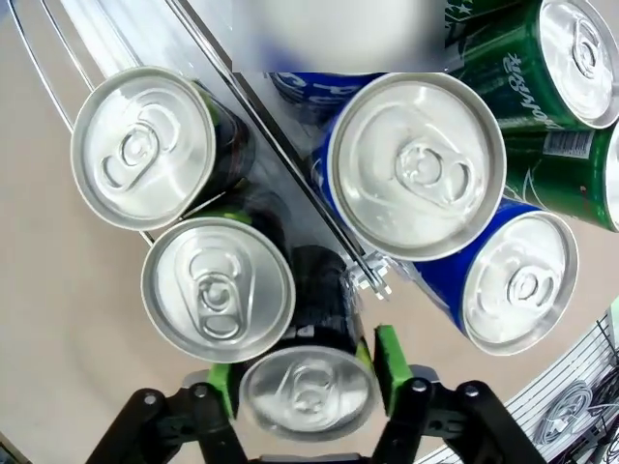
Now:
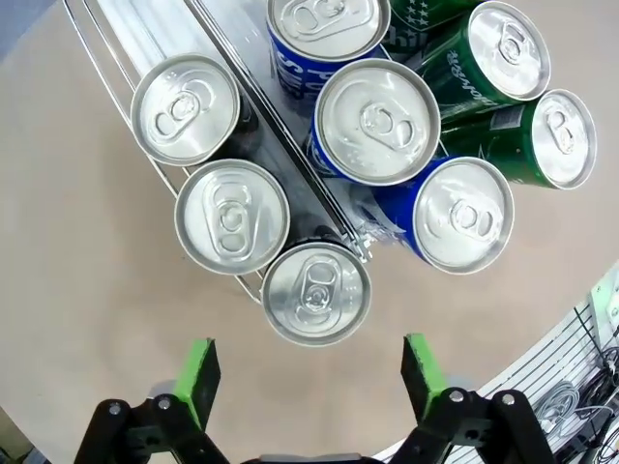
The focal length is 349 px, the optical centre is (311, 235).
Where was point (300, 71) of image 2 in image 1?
[302, 84]
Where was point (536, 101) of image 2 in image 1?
[610, 129]
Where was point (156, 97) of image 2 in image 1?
[101, 132]
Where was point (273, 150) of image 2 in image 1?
[269, 162]
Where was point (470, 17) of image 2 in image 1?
[539, 11]
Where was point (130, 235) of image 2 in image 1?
[111, 266]
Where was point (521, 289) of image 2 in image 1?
hidden
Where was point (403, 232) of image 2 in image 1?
[447, 307]
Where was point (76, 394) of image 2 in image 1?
[74, 425]
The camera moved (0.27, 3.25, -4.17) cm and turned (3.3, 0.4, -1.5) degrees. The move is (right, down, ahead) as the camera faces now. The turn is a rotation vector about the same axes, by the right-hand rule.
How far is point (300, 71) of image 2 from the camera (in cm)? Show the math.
Match in image 1: (302, 84)
Lens distortion: too large to triangulate
Estimated depth ~ 14.4 cm
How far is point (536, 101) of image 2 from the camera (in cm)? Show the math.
Match in image 1: (610, 129)
Lens distortion: too large to triangulate
Estimated depth ~ 13.5 cm
